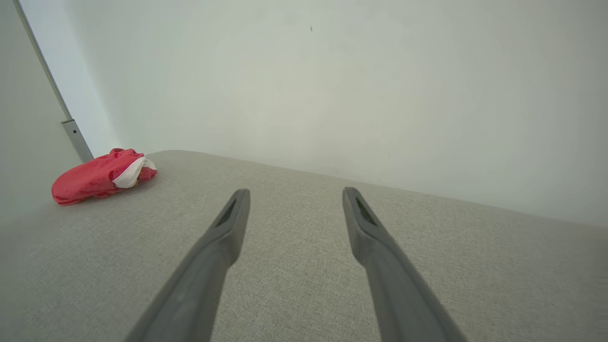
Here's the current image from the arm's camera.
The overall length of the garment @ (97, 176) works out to 167 mm.
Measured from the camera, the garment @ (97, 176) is 348 mm away.
